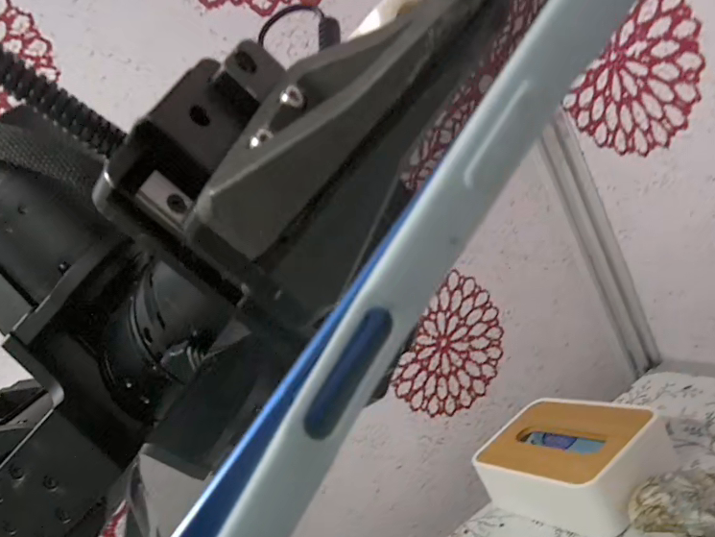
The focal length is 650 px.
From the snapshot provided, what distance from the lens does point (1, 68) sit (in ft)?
0.610

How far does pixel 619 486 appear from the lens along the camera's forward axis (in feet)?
1.860

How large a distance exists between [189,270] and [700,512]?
48.7 centimetres

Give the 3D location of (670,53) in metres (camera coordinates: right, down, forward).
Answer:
(0.305, -0.190, 0.667)

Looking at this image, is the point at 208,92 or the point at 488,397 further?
the point at 488,397

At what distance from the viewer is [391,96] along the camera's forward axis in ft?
0.501

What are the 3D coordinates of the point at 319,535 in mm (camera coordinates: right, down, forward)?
(-45, 297, 726)

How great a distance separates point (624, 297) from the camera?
0.848 meters

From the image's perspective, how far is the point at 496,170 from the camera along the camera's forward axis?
0.101 m

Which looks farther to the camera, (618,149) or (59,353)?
(618,149)

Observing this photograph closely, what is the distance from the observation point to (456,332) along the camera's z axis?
31.45 inches

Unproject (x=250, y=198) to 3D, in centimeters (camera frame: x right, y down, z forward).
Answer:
(-2.7, -1.5, 16.5)

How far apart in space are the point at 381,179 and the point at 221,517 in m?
0.093

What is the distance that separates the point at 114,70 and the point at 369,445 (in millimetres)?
467

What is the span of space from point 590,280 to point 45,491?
762mm

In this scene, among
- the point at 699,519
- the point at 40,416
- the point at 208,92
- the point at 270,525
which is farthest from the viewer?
the point at 699,519

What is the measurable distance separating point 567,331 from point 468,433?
18.7 centimetres

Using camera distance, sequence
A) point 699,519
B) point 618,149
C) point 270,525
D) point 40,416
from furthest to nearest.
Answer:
1. point 618,149
2. point 699,519
3. point 40,416
4. point 270,525

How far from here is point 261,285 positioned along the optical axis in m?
0.177

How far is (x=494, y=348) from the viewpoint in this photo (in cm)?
81.5

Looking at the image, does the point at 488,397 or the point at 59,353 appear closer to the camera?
the point at 59,353

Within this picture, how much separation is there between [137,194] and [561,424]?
0.600 meters

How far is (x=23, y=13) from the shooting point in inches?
25.74
